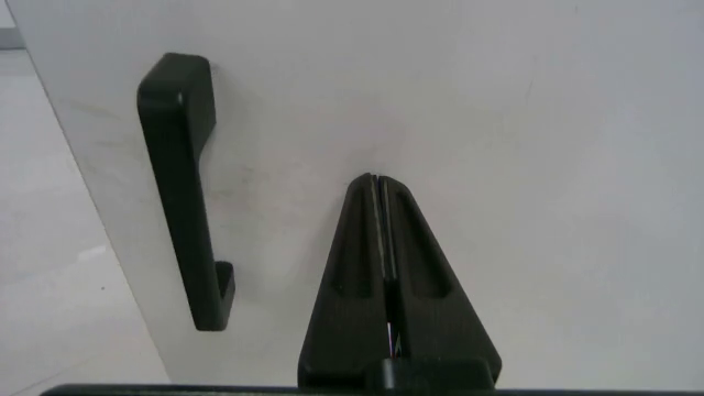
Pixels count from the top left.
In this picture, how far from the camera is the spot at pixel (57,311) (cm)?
~76.0 centimetres.
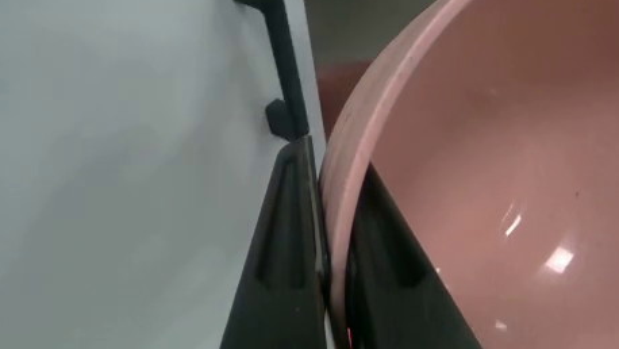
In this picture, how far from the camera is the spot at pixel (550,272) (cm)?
~17.3 centimetres.
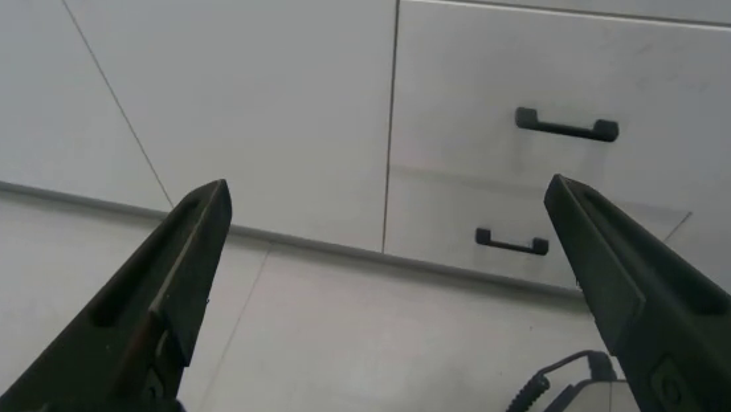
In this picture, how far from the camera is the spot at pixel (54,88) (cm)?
~60.2 centimetres.
